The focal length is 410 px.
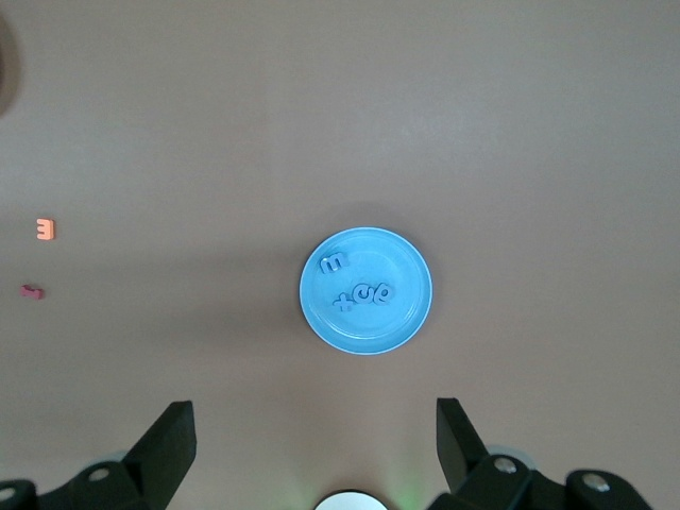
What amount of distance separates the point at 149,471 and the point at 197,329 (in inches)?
22.76

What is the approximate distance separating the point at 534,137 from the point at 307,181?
13.25 inches

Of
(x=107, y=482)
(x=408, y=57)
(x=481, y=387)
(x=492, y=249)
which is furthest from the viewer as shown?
(x=481, y=387)

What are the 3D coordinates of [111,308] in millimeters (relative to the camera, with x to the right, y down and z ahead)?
(-374, 84, 660)

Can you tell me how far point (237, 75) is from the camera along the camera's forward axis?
1.936ft

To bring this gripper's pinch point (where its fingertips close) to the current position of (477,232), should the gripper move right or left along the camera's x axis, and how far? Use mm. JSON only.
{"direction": "right", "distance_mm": 215}

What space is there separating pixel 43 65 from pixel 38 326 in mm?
407

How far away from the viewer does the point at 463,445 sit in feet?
0.375

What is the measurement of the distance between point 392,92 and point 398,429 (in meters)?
0.531

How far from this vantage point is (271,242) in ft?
2.075

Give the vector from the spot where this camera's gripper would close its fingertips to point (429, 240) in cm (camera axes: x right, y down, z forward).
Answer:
(14.3, -8.4, 46.0)

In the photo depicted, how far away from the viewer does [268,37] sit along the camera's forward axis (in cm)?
57.9

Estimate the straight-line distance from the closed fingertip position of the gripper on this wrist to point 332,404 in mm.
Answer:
544

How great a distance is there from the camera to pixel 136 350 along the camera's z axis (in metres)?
0.671

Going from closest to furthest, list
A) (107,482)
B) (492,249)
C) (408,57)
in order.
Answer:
1. (107,482)
2. (408,57)
3. (492,249)

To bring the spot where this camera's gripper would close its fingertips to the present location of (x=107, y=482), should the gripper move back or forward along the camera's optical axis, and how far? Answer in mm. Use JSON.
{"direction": "back", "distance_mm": 64}

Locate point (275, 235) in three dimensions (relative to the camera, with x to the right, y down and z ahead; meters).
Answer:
(-0.102, -0.033, 0.630)

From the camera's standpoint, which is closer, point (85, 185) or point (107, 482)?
point (107, 482)

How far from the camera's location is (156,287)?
2.135ft

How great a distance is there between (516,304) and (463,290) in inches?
3.38

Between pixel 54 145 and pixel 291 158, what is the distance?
0.361 m

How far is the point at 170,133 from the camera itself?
608 millimetres

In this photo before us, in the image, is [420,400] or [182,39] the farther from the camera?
[420,400]

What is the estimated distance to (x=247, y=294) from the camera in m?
0.648

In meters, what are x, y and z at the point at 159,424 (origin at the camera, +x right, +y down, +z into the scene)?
(-0.057, 0.052, 0.127)

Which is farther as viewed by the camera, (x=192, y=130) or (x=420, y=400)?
(x=420, y=400)

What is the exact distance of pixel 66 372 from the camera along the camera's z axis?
0.683 m
